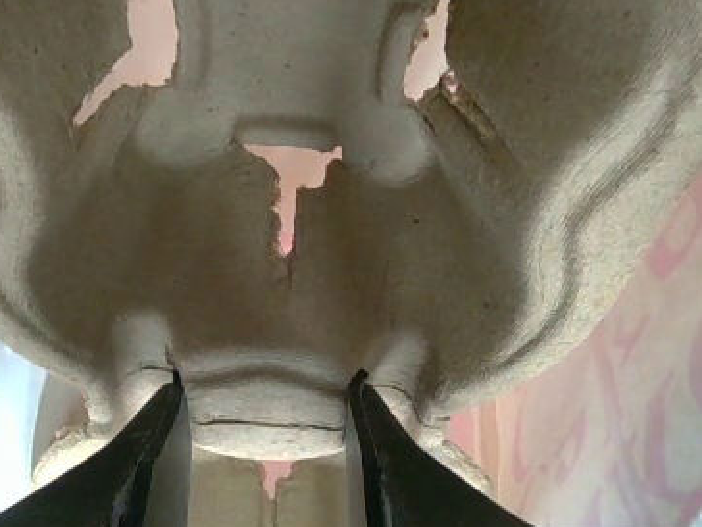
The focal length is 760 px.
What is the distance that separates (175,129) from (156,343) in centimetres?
3.9

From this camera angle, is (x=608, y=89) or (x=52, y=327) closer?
(x=608, y=89)

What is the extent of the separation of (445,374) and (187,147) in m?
0.062

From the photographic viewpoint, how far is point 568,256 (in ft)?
0.370

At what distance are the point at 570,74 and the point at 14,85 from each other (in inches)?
2.90

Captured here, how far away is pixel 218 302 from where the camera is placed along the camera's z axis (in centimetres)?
13.4

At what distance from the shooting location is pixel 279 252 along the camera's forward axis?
0.449 feet

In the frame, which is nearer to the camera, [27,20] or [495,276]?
[27,20]

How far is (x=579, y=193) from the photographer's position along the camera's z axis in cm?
10.4

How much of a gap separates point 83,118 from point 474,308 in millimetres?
72

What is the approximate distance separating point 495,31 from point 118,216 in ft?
0.229

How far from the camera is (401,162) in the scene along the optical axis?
0.137 metres

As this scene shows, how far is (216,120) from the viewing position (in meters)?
0.136

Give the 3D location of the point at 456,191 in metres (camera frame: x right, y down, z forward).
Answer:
(0.018, -0.012, 0.130)

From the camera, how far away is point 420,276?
0.136 metres

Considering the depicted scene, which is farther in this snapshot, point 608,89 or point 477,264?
point 477,264

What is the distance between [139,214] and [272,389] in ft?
0.130

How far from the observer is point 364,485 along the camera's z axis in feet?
0.369

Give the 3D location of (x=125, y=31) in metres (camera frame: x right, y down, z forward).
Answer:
(-0.036, -0.037, 0.120)

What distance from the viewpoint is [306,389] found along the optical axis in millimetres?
136

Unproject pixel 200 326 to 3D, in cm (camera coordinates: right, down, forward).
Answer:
(-2.7, 1.1, 13.3)
